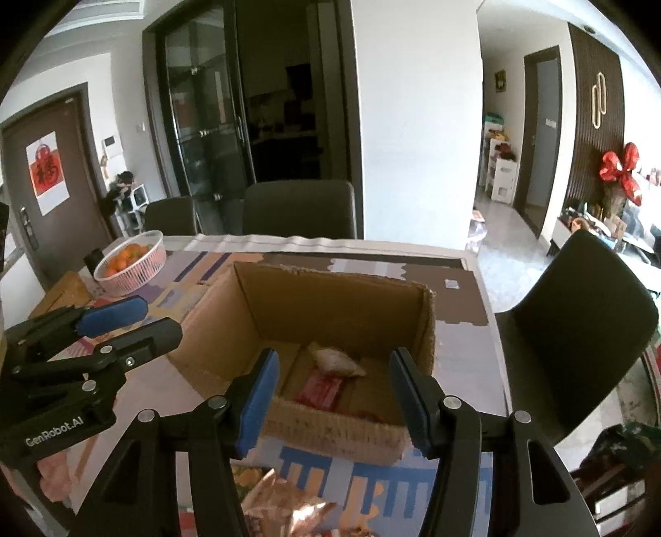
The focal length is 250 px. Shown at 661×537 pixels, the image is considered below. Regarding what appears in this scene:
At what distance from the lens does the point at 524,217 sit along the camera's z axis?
2465 mm

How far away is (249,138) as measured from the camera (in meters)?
1.365

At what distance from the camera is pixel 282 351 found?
363 millimetres

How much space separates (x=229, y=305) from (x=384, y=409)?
0.233 m

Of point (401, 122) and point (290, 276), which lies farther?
point (401, 122)

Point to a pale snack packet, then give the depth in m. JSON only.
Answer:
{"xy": [337, 360], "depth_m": 0.305}

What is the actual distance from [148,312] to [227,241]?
314 mm

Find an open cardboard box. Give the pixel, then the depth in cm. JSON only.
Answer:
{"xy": [343, 306], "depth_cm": 28.8}

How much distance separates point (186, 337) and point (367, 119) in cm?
122.5

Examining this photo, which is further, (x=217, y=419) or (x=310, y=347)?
(x=310, y=347)

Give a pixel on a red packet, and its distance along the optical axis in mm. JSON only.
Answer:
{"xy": [320, 388], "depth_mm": 305}

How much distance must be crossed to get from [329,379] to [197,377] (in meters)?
0.170

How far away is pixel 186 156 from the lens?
1.545 m

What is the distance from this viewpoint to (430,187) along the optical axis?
3.875 feet

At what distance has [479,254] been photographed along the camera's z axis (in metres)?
1.862

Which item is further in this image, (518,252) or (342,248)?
(518,252)

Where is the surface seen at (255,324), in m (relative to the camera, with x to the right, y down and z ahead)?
(-0.118, 0.059, 0.365)

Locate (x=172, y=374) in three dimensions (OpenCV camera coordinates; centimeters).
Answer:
(-27.0, 15.0, 34.1)

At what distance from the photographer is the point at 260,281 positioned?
0.302 metres

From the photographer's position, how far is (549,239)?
177.4 cm
